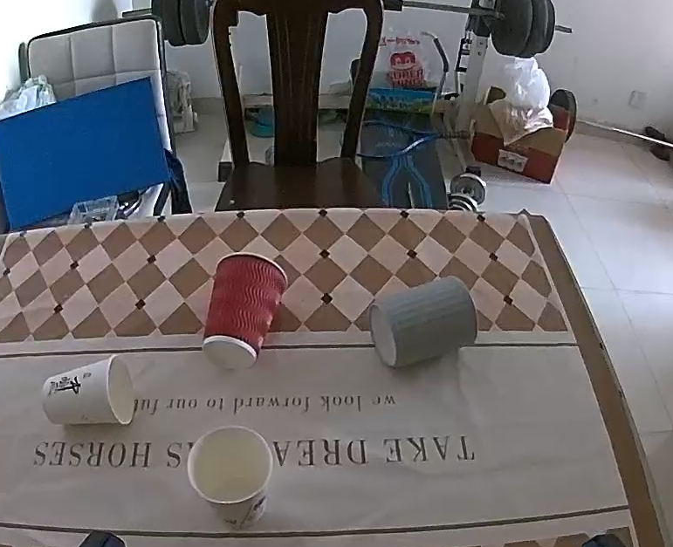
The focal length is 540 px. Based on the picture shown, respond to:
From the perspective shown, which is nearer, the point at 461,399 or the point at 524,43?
the point at 461,399

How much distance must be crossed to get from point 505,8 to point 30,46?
167.4 centimetres

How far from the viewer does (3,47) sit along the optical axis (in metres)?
1.165

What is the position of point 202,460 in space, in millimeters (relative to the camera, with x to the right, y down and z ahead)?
(-120, 161, 443)

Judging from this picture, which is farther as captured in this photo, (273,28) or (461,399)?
(273,28)

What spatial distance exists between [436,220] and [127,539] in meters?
0.617

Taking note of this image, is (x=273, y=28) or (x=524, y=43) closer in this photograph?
(x=273, y=28)

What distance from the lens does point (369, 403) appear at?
0.586 m

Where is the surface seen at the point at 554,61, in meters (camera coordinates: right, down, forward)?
(1.081, -1.134, 2.459)

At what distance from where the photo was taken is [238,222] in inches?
31.61

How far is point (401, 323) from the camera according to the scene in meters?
0.574

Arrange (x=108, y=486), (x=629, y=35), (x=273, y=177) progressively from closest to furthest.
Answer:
(x=108, y=486) → (x=273, y=177) → (x=629, y=35)

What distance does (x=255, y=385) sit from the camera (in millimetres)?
597

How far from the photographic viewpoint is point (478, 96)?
2.335 metres

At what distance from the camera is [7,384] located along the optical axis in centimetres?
58.4

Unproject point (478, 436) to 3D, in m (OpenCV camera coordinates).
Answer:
(0.158, 0.176, 0.559)

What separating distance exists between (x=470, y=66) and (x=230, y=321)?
2054mm

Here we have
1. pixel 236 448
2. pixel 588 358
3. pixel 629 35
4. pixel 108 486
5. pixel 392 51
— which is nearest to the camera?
pixel 236 448

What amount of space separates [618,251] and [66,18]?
223.2 centimetres

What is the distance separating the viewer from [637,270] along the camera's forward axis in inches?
74.95

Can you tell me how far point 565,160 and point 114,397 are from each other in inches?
96.56

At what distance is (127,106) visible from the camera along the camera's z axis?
4.213 ft

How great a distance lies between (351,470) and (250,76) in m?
2.244
